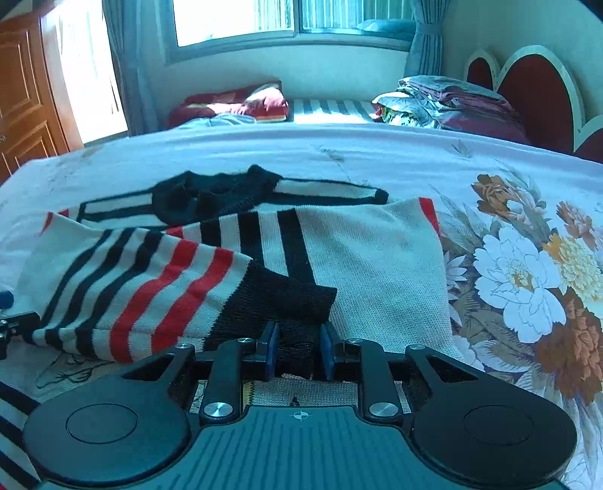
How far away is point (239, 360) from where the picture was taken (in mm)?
80

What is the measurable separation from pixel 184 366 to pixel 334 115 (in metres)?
1.534

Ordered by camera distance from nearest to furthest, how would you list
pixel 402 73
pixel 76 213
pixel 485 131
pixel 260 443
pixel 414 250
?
pixel 260 443 → pixel 414 250 → pixel 76 213 → pixel 485 131 → pixel 402 73

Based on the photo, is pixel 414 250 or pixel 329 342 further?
pixel 414 250

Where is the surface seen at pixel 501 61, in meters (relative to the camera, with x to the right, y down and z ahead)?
(1.187, -1.174, 1.013)

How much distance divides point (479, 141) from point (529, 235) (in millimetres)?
262

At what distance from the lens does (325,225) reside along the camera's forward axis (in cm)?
25.8

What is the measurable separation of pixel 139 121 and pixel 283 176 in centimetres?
180.4

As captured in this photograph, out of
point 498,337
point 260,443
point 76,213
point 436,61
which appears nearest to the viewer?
point 260,443

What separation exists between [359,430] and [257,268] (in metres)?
0.183

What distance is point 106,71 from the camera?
2385mm

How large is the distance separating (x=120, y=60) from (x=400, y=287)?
208.1cm

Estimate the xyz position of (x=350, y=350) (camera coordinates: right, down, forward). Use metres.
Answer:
(0.017, 0.031, 0.094)

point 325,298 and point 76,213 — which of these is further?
point 76,213

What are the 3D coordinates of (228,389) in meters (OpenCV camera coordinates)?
(-0.018, 0.032, 0.064)

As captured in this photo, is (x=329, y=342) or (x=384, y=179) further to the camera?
(x=384, y=179)

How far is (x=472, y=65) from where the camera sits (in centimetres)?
126.1

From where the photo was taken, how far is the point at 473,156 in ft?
1.280

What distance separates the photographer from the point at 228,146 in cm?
41.7

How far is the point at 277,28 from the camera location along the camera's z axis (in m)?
1.405

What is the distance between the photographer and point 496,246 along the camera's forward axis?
0.835 feet

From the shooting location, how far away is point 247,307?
20.0 centimetres

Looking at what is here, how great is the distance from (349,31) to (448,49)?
67.5 cm
